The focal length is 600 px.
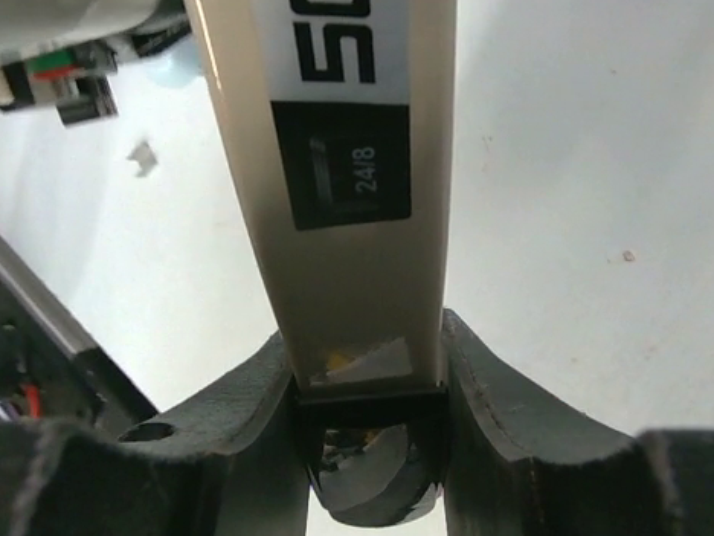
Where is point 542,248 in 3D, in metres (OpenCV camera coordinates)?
(0.075, -0.008, 0.237)

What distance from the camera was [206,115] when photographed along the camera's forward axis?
33.2 centimetres

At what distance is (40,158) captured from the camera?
43.4 centimetres

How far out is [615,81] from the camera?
0.695ft

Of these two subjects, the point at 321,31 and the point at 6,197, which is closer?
the point at 321,31

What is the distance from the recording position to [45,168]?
43.4 centimetres

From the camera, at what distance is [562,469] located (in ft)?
0.15

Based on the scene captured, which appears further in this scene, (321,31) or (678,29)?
(678,29)

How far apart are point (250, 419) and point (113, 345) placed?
1.218 ft

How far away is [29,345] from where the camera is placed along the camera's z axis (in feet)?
1.51

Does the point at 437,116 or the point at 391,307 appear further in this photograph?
the point at 391,307

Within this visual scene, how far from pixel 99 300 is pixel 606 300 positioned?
1.098 feet

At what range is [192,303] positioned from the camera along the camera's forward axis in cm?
36.3

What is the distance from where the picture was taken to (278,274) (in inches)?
3.53

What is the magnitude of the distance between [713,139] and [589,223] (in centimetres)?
5.1

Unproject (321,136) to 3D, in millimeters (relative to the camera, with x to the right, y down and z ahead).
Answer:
(-4, -16, 74)

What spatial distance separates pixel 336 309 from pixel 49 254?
41.7 cm

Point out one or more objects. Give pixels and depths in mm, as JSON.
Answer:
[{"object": "black label", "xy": [344, 171], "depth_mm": 78}]
